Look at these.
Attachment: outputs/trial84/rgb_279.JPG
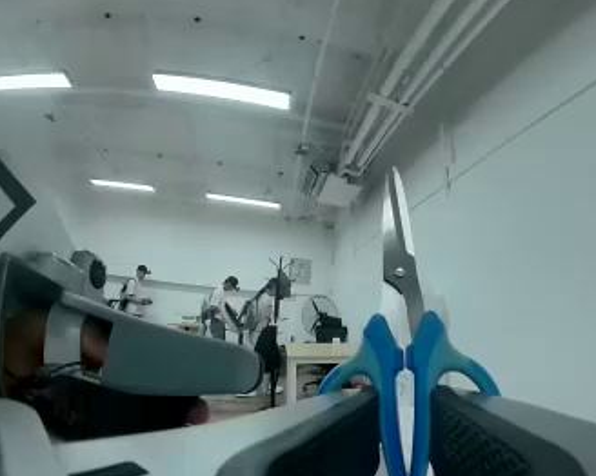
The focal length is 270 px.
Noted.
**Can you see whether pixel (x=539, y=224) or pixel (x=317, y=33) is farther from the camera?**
pixel (x=317, y=33)

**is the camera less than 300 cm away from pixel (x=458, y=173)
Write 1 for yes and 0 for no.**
1

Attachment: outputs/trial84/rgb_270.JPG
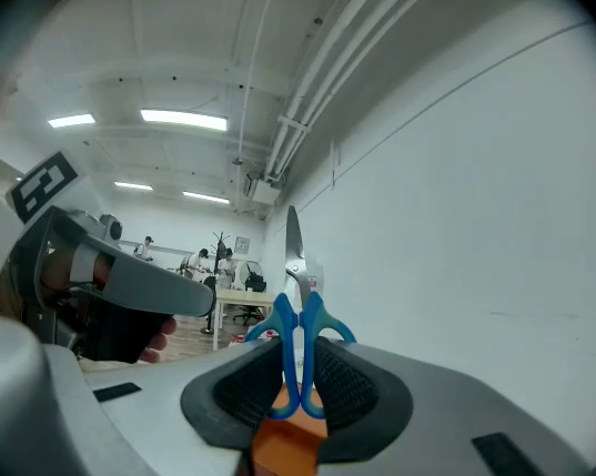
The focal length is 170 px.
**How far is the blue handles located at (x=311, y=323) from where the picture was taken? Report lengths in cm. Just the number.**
10

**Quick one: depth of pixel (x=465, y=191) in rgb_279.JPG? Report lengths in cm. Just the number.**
162

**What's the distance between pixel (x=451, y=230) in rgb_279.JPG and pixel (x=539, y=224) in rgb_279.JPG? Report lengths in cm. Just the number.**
78

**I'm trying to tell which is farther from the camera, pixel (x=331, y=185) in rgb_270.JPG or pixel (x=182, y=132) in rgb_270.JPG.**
pixel (x=182, y=132) in rgb_270.JPG

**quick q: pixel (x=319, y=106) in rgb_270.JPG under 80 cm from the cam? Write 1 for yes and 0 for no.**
0

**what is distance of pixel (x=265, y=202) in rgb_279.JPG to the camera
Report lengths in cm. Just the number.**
487

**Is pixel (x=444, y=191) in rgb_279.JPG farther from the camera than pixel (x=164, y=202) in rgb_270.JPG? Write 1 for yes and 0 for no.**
0

